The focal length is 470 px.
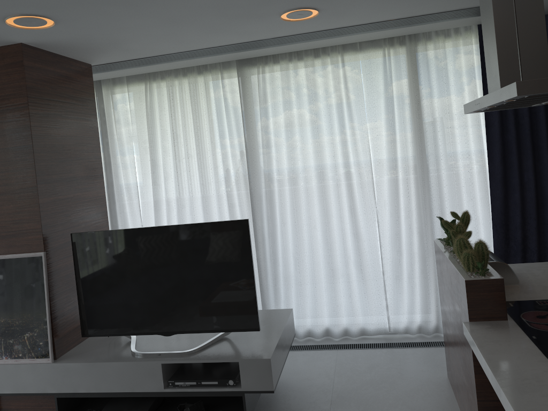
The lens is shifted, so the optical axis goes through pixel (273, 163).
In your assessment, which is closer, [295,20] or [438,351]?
[295,20]

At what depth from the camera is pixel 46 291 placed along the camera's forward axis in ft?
9.87

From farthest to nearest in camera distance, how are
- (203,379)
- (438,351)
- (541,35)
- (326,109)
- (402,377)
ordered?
(326,109), (438,351), (402,377), (203,379), (541,35)

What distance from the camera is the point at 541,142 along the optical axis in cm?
377

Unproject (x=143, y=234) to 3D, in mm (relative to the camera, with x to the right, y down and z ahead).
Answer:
(-845, 459, 3066)

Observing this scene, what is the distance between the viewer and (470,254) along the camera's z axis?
2.38m

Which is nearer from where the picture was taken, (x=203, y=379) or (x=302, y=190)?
(x=203, y=379)

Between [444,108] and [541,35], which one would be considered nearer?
[541,35]

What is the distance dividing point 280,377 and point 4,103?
8.97 ft

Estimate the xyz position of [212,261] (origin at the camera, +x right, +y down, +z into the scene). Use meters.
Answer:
(-0.39, 0.62, 2.99)

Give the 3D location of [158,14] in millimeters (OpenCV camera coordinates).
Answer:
(-673, -867, 2759)

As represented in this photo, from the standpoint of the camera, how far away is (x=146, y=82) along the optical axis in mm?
4462

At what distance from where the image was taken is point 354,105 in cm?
412

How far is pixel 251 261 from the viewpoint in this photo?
2.94 metres

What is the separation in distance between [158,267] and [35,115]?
1273 millimetres

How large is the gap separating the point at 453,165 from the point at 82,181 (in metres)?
2.94

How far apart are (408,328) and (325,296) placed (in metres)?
0.75

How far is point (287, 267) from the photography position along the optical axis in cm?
425

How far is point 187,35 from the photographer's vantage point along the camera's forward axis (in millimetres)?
3245

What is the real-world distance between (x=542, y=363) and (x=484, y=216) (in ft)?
7.45

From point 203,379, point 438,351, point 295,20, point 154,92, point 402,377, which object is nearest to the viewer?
point 203,379

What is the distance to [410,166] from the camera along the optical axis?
406 centimetres

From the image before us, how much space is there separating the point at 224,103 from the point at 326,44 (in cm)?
106
